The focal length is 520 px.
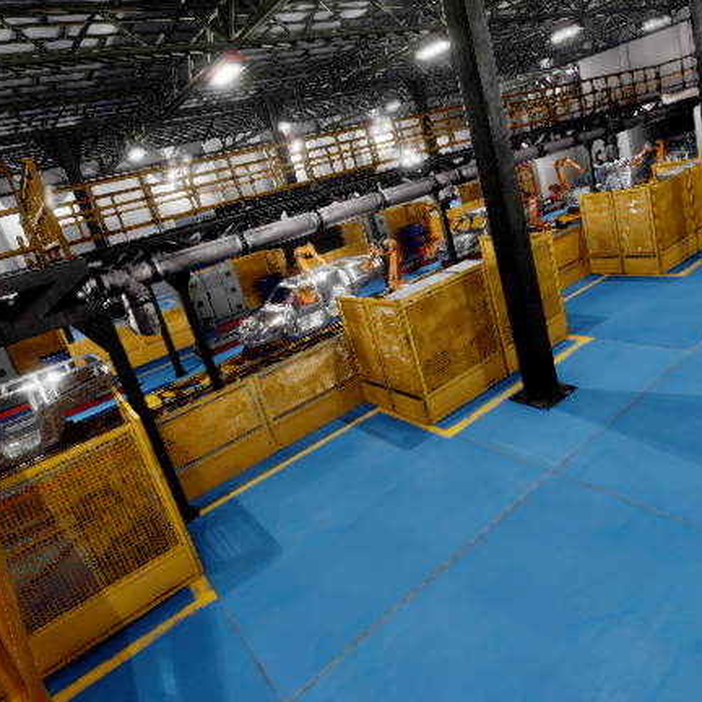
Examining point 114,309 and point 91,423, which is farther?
point 114,309

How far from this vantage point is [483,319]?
9.28 m

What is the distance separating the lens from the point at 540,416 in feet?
26.6

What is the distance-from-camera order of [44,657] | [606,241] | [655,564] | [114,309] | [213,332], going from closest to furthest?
[655,564], [44,657], [606,241], [114,309], [213,332]

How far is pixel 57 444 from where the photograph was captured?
1256cm

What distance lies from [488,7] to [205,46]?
8.46 metres

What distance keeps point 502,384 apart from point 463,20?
19.8ft

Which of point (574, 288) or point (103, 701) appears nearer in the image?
point (103, 701)

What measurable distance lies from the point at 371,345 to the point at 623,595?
18.5ft

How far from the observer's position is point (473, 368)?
30.4 ft

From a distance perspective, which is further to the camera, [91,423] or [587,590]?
[91,423]

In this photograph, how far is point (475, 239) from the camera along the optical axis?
17.8 metres

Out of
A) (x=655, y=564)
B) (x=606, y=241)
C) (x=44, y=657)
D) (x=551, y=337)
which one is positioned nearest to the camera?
(x=655, y=564)

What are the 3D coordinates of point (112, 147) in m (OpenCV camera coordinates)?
(-12.46, -10.92, 27.75)

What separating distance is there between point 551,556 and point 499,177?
5.03 metres

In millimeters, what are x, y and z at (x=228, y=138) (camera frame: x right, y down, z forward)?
(-7952, -14096, 33800)

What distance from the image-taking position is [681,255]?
504 inches

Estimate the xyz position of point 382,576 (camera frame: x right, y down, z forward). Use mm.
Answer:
(394, 2491, 6139)

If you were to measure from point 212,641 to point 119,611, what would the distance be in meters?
1.38

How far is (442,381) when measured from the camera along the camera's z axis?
8.95m

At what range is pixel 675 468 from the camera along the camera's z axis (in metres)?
6.15

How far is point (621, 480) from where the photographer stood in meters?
6.27

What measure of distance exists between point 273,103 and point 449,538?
19.6m
